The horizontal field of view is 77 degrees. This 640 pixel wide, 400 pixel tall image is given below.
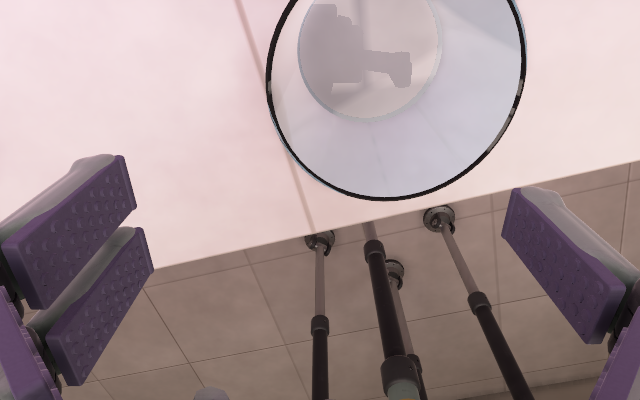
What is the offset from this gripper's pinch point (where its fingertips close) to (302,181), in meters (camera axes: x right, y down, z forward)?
(-0.012, -0.016, 0.124)

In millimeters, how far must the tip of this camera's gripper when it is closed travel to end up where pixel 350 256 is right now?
1220

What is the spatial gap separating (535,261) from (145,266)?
0.124 metres

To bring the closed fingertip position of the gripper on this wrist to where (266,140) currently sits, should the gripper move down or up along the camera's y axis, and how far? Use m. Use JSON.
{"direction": "up", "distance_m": 0.041}

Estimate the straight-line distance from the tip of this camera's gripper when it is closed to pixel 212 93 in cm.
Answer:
13.3

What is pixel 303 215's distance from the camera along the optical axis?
0.269 meters

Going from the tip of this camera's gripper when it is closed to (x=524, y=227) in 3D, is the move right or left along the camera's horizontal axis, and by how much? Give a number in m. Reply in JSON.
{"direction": "right", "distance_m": 0.061}

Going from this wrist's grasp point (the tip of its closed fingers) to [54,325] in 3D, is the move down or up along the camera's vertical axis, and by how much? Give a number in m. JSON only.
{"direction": "down", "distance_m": 0.026}

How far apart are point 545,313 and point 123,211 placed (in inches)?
64.99

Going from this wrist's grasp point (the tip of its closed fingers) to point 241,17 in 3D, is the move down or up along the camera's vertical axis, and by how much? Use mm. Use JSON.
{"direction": "up", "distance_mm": 101}

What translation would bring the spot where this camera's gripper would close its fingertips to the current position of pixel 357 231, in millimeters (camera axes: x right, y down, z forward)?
(120, 97, 1154)

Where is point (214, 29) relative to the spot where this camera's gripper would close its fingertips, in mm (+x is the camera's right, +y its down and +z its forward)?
(-57, -96, 81)

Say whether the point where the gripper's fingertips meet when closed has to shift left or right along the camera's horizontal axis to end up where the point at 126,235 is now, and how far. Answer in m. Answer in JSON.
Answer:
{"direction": "left", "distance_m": 0.063}

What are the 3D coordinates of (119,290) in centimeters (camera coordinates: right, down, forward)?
(-6.0, 2.7, 12.0)

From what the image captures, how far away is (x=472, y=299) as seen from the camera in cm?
91.4

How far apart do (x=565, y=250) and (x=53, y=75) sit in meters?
0.259

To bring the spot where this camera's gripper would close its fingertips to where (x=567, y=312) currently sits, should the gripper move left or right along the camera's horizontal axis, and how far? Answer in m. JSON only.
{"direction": "right", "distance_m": 0.062}

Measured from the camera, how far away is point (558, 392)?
1.608 m

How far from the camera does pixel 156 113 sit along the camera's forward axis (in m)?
0.236

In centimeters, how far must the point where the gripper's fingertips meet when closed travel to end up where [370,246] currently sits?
71.9
